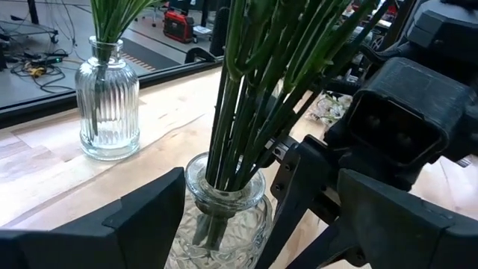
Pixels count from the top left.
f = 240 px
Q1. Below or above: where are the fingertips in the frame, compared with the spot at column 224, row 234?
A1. above

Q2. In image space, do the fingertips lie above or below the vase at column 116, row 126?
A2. below

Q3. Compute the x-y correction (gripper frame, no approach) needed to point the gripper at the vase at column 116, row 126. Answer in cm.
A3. 15.1 to the left, 2.7 down

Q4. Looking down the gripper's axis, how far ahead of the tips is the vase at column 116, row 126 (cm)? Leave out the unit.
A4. 16.2

